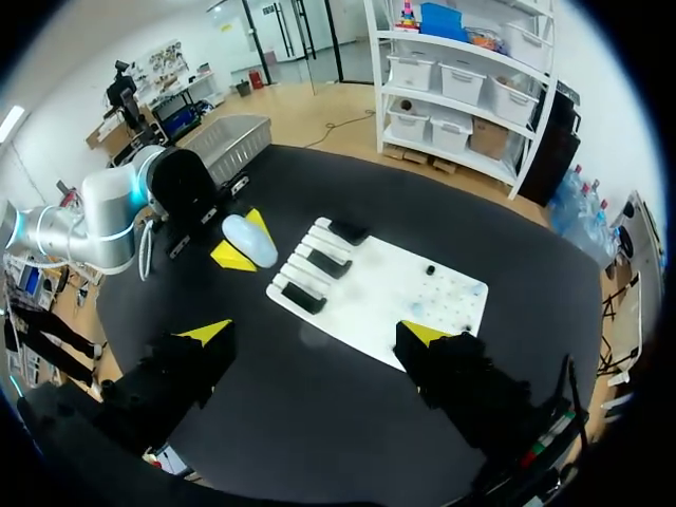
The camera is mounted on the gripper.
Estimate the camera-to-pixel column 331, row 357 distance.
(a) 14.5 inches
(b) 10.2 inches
(b) 10.2 inches

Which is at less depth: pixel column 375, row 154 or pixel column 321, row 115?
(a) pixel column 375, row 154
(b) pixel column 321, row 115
(a) pixel column 375, row 154

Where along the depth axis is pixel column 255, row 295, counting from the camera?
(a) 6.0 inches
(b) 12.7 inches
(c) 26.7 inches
(b) 12.7 inches

